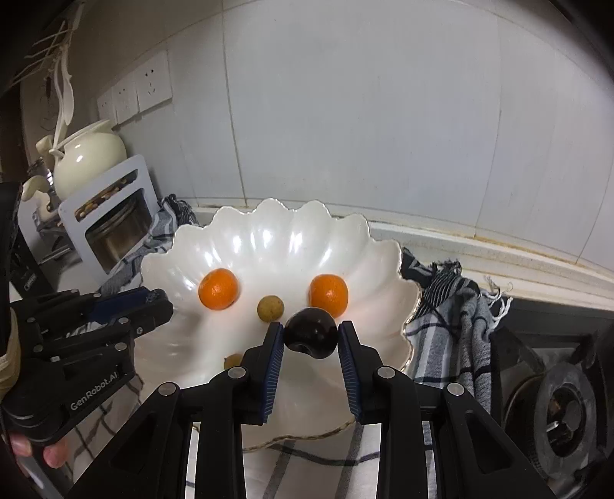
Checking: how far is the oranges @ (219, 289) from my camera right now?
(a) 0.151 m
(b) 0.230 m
b
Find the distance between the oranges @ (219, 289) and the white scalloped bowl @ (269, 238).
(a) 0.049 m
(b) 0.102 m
b
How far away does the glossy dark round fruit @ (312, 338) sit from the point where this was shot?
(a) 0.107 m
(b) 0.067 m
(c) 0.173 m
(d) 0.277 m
a
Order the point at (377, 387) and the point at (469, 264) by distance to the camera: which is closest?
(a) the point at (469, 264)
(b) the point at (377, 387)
b
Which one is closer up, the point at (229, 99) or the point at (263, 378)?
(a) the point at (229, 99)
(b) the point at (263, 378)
b
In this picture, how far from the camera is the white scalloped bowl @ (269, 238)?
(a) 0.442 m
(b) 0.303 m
b
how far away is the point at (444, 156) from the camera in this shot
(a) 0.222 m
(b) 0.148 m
a
